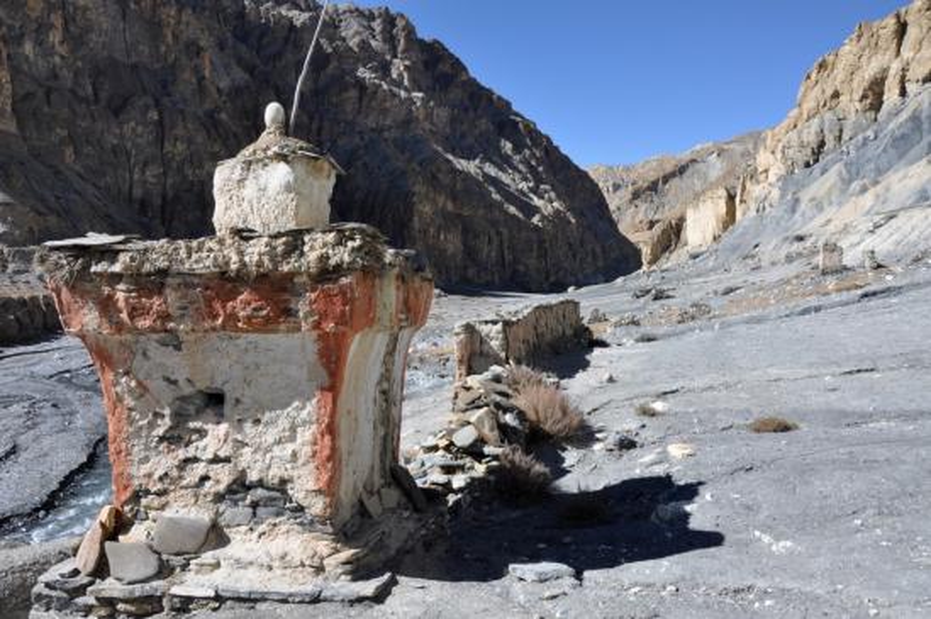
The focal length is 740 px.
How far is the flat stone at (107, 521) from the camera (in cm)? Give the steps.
Opposite edges: (108, 505), (108, 537)
Actual size: about 19.0 cm
Size in pixels = 537 - 505 = 32 px
Depth = focal length * actual size / size in pixels = 740 * 19.0 / 32 = 439.4 cm
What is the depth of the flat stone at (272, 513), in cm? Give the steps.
Opposite edges: (255, 514), (284, 513)
Actual size: about 16.5 cm
Size in pixels = sqrt((284 - 255)^2 + (514 - 513)^2) = 29 px
Depth = focal length * actual size / size in pixels = 740 * 16.5 / 29 = 421.0 cm
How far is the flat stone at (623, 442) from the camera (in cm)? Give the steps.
Opposite edges: (609, 442), (637, 442)
Actual size: about 29.9 cm
Size in pixels = 637 - 609 = 28 px
Depth = focal length * actual size / size in pixels = 740 * 29.9 / 28 = 790.2 cm
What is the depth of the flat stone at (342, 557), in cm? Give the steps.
Opposite edges: (324, 567), (366, 550)
Actual size: about 25.2 cm
Size in pixels = sqrt((366 - 324)^2 + (567 - 550)^2) = 45 px
Depth = focal length * actual size / size in pixels = 740 * 25.2 / 45 = 414.4 cm
